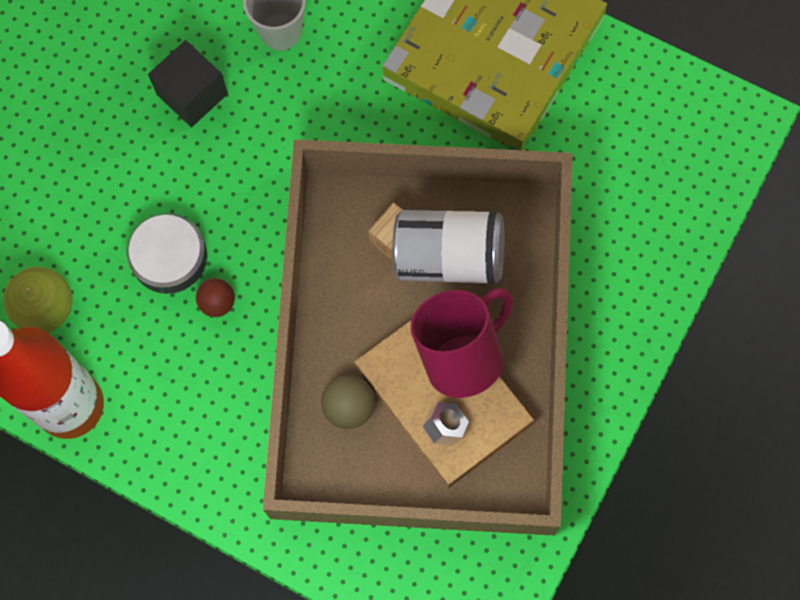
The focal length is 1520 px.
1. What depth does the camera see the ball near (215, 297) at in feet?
I'd say 5.4 feet.
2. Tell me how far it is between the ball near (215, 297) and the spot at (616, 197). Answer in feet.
I'd say 1.5 feet.
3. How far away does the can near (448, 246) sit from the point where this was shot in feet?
That's 5.1 feet.
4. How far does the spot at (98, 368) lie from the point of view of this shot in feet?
Its depth is about 5.4 feet.
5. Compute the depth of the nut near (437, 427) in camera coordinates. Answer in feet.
Approximately 5.1 feet.
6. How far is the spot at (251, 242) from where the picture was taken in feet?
Roughly 5.6 feet from the viewpoint.
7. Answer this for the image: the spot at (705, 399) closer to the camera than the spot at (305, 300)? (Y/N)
N
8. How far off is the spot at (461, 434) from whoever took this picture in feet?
Close to 5.2 feet.
